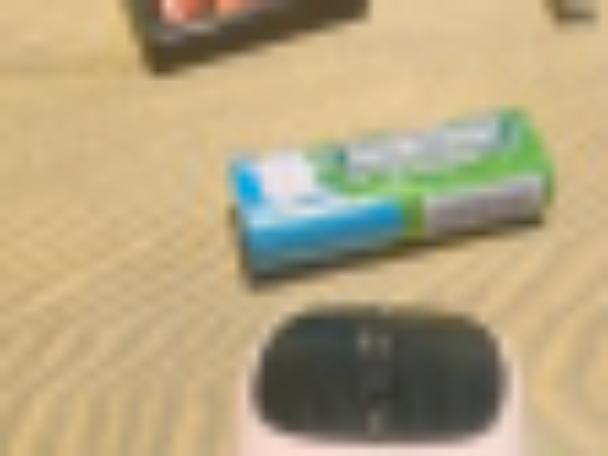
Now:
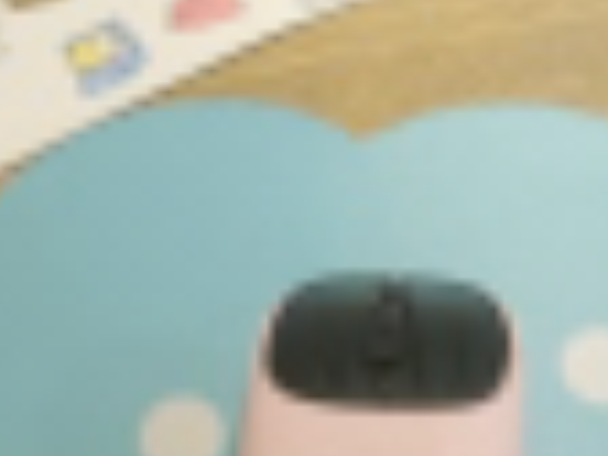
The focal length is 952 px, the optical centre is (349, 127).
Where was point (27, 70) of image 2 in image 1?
out of view
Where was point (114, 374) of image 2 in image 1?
out of view
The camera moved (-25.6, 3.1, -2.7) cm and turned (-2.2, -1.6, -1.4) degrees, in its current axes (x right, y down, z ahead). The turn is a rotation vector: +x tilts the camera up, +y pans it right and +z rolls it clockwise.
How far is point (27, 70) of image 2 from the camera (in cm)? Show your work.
Same point in image 1: out of view, so can't triangulate
Depth ≈ 31.9 cm
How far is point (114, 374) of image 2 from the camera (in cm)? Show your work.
Same point in image 1: out of view, so can't triangulate
Depth ≈ 23.4 cm
